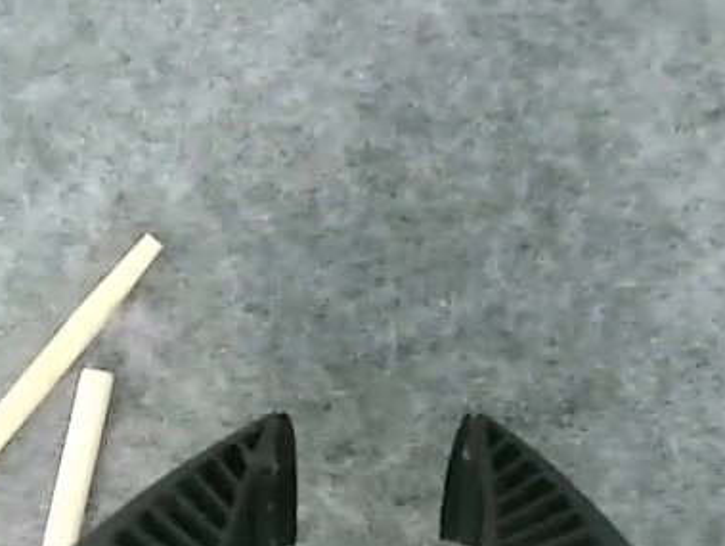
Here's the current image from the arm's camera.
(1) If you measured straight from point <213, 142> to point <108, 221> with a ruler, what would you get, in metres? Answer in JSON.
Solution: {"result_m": 0.024}
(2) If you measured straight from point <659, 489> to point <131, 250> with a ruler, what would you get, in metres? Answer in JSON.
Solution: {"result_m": 0.099}
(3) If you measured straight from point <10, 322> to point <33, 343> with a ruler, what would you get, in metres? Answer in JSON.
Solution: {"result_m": 0.006}
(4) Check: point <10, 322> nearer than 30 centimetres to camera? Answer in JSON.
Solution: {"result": true}
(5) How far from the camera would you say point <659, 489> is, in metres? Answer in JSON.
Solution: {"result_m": 0.140}
